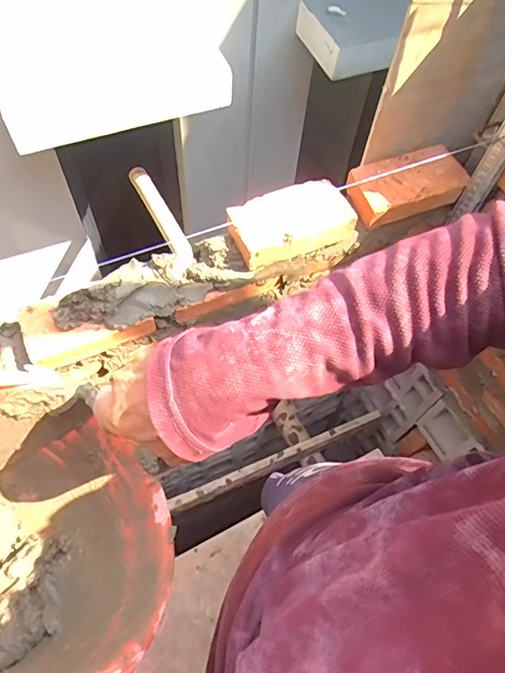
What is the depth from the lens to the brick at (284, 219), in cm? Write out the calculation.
Edge pixels: (234, 242), (348, 201)
Actual size across the line of sight ≈ 19.2 cm
Apparent size = √((348 − 234)² + (242 − 201)²) = 121 px
Focal length ≈ 490 px
Distance = focal length × actual size ÷ apparent size = 490 × 19.2 ÷ 121 = 77.8 cm
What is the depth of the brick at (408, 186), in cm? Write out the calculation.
Edge pixels: (350, 204), (464, 168)
Actual size across the line of sight ≈ 20.1 cm
Apparent size = √((464 − 350)² + (204 − 168)²) = 120 px
Distance = focal length × actual size ÷ apparent size = 490 × 20.1 ÷ 120 = 82.1 cm
